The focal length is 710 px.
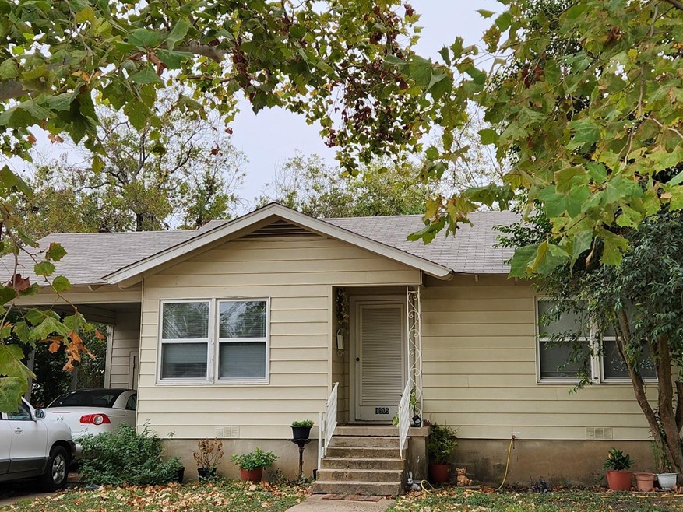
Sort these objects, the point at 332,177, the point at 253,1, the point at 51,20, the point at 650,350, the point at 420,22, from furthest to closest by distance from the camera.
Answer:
the point at 332,177 > the point at 650,350 > the point at 420,22 > the point at 253,1 > the point at 51,20

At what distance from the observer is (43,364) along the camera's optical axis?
18810mm

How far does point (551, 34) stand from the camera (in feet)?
21.5

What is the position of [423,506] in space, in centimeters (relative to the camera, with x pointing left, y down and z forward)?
(-107, 327, 931)

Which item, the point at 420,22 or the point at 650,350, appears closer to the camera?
the point at 420,22

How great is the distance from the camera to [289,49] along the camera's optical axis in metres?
6.88

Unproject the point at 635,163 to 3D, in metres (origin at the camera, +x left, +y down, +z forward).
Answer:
(-1.46, -0.46, 3.49)

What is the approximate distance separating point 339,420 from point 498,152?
8.51 metres

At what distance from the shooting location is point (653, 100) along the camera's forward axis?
12.5ft

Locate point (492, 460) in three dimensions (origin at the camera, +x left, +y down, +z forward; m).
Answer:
(-2.54, 3.43, 11.92)

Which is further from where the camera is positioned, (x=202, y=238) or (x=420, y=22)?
(x=202, y=238)

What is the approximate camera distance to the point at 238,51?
684 centimetres

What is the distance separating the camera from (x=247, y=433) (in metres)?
12.3

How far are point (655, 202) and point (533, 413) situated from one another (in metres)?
9.18

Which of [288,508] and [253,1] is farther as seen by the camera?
[288,508]

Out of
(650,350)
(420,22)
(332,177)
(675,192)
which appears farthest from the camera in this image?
(332,177)

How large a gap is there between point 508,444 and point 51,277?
8.83m

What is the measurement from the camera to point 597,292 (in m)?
9.53

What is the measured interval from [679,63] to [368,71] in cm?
447

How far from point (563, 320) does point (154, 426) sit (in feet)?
24.1

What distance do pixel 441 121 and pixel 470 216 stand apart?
10.7 m

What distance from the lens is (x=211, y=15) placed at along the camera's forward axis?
20.5 feet

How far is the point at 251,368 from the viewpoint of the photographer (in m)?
12.5
